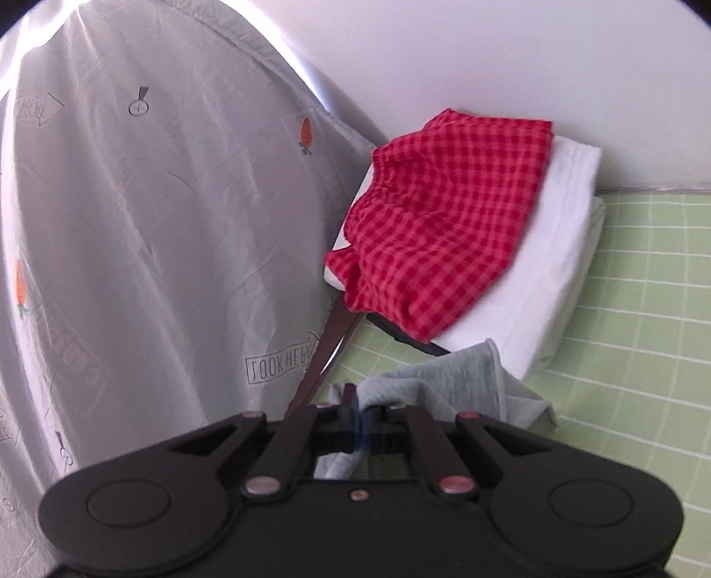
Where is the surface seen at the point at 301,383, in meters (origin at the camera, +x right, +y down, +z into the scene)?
(-0.099, 0.122, 0.524)

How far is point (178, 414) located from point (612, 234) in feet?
1.954

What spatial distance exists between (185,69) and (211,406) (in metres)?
0.479

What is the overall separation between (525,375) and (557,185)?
179 mm

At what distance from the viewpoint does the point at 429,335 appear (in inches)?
11.39

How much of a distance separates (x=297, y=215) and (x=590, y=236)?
1.250 feet

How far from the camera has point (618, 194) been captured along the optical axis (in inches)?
12.05

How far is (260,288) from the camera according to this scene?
16.92 inches

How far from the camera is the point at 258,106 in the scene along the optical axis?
39.2 cm

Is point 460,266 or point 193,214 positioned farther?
point 193,214

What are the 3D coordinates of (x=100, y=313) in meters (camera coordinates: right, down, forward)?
(-0.326, 0.006, 0.318)

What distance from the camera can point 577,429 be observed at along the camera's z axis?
0.740 ft

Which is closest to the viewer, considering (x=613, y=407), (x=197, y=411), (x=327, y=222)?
(x=613, y=407)

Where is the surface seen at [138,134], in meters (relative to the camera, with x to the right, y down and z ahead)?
(-0.290, -0.224, 0.313)

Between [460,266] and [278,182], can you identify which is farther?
[278,182]

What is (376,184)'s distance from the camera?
0.395m

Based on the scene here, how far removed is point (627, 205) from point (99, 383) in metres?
0.695

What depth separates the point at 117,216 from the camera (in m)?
0.315

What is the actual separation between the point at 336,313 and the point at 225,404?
0.229 metres

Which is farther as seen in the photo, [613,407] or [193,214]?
[193,214]

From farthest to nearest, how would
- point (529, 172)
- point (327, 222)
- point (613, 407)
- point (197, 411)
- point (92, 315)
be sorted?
point (327, 222) → point (197, 411) → point (92, 315) → point (529, 172) → point (613, 407)

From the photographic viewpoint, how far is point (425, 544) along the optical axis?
0.136 feet

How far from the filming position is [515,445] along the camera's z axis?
0.236 feet
